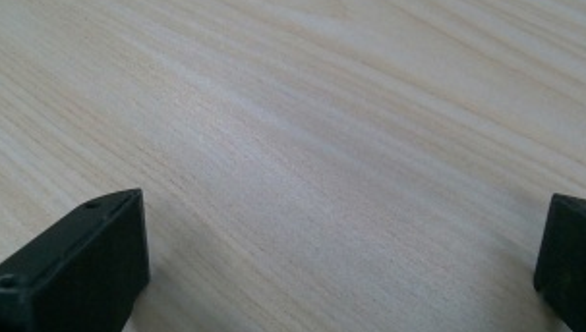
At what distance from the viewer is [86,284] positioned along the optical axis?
6.1 cm

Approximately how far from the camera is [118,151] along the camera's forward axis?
11.6 centimetres

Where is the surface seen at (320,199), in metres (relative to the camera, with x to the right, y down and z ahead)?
(0.007, 0.009, 0.108)

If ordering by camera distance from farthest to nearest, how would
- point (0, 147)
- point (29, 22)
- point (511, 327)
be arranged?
point (29, 22) > point (0, 147) > point (511, 327)

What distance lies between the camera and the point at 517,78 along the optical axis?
4.97 inches

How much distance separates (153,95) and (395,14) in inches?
3.22

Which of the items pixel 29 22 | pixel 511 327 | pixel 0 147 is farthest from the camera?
pixel 29 22

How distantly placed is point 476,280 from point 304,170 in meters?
0.050

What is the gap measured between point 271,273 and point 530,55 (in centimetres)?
10.5

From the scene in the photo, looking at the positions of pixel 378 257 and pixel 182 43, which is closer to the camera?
pixel 378 257

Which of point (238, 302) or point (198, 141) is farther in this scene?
point (198, 141)

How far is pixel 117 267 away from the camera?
7.0 cm

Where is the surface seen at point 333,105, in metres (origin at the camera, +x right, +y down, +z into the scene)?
(0.012, -0.018, 0.122)

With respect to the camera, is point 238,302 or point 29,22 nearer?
point 238,302

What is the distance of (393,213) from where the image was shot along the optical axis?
4.16 inches

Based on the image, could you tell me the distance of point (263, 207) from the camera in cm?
10.7

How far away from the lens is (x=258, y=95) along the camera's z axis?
12.4 cm

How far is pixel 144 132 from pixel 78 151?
0.018 m

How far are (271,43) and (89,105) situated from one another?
57 millimetres

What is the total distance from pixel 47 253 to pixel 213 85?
3.07 inches

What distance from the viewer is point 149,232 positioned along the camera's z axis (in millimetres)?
105

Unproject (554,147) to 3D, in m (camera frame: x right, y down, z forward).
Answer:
(0.072, -0.005, 0.114)

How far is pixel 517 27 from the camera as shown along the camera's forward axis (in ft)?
0.446
